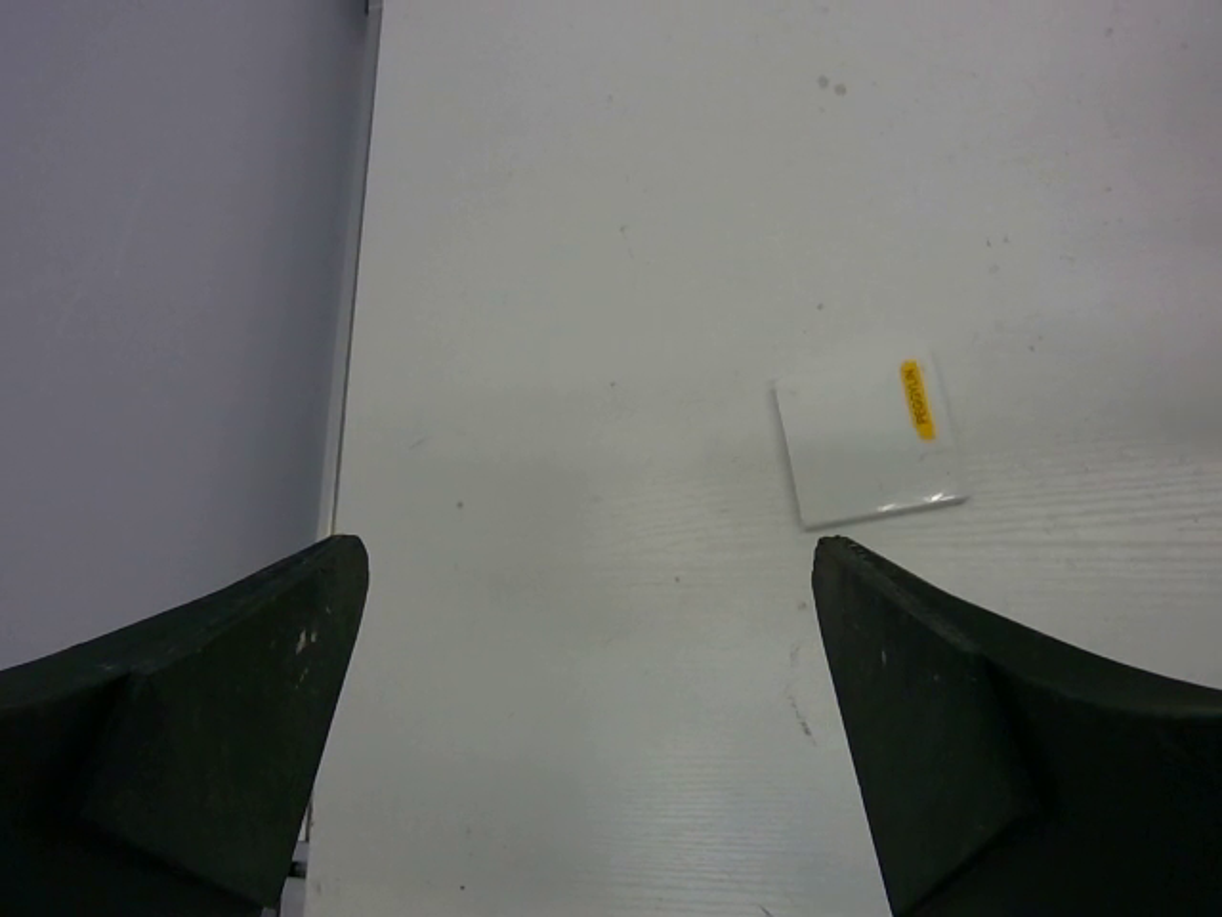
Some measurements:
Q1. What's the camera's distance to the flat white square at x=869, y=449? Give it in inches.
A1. Around 13.8 inches.

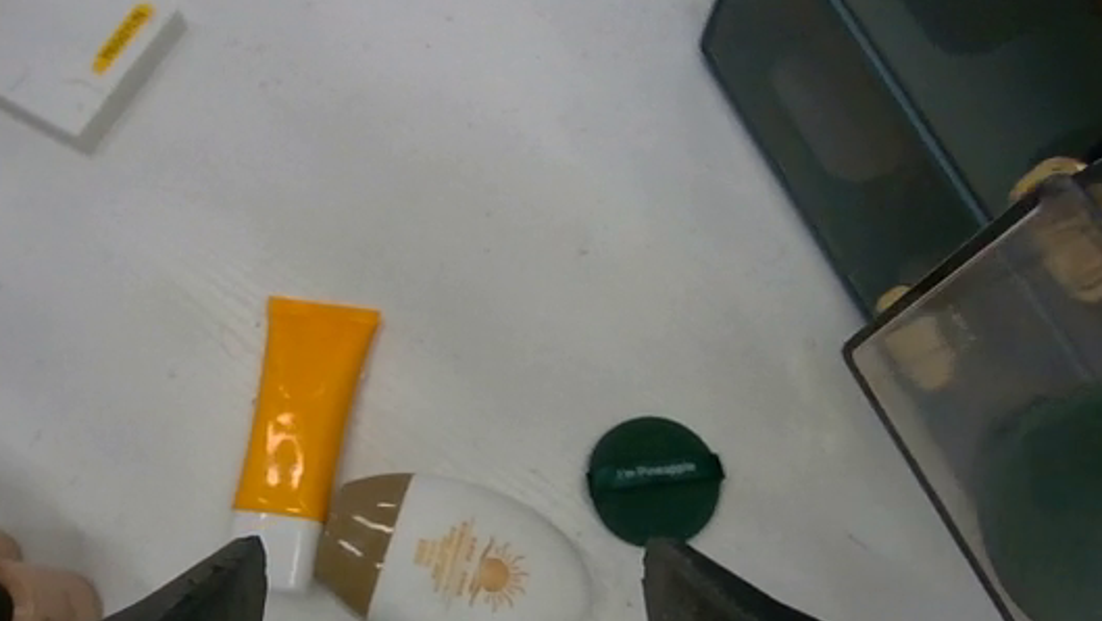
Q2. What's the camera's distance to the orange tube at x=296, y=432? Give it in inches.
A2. Around 12.1 inches.

